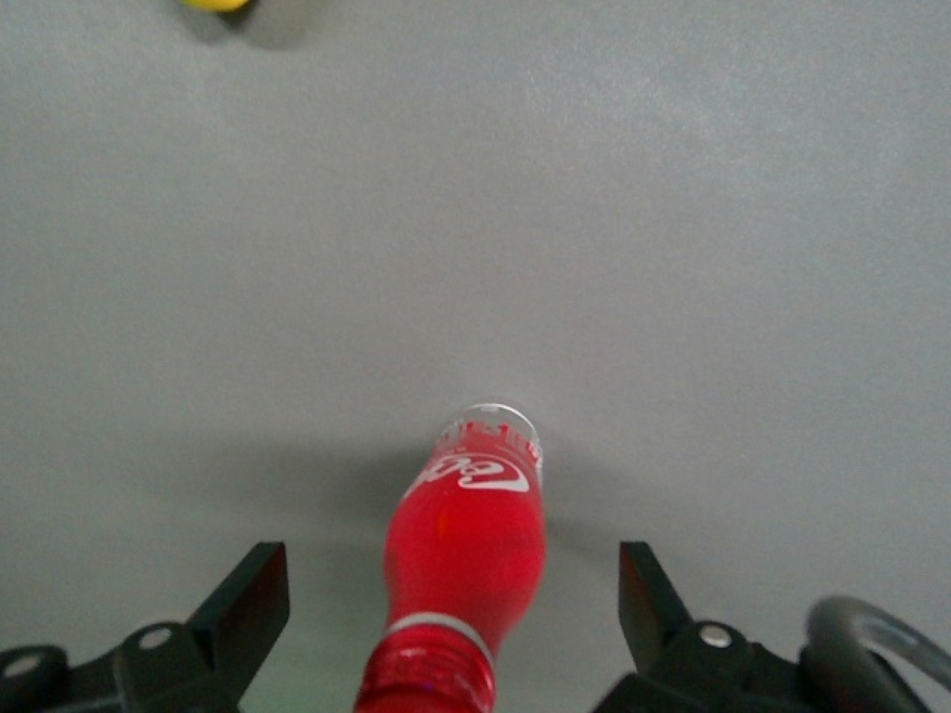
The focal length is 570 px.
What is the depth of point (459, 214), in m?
0.27
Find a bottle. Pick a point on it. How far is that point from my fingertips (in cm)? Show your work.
Where the fingertips would meet: pixel (446, 554), depth ~ 15.5 cm
Bottle: pixel (464, 560), depth ~ 14.1 cm
Ahead = object depth - fingertip depth = 14.1 - 15.5 = -1.4 cm
Right of the fingertips ~ 0.5 cm
Down from the fingertips ~ -0.3 cm
Straight-line distance = sqrt(ahead**2 + right**2 + down**2) = sqrt((-1.4)**2 + 0.5**2 + (-0.3)**2) = 1.5 cm
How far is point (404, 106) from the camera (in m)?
0.27
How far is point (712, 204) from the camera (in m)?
0.27
